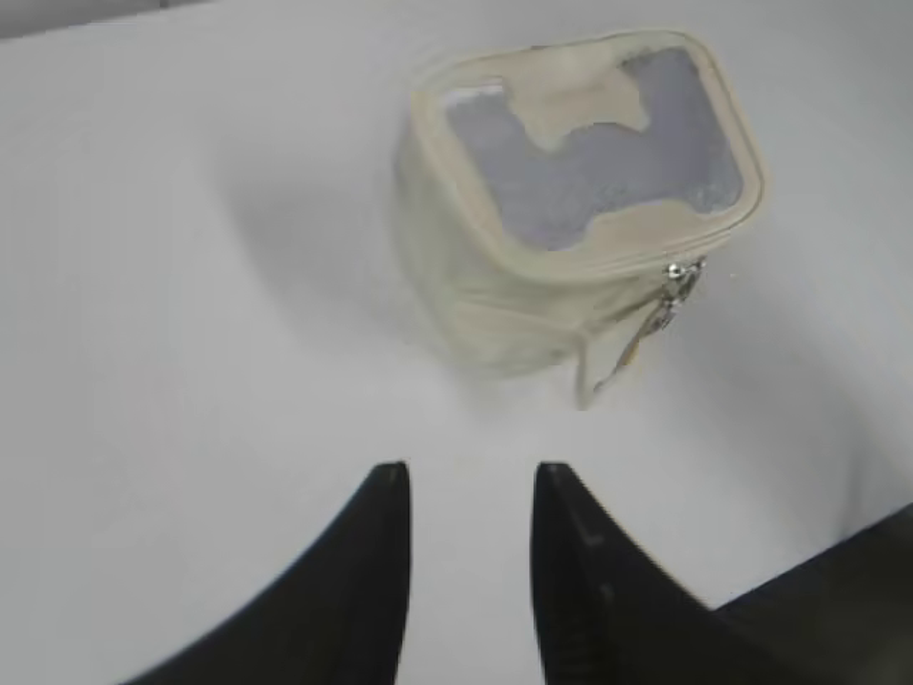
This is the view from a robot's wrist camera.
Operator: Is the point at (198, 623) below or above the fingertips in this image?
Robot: Below
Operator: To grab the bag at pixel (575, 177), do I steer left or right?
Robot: Right
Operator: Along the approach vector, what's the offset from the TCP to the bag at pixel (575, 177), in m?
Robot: ~0.261 metres
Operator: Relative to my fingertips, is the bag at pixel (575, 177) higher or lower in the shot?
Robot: Higher
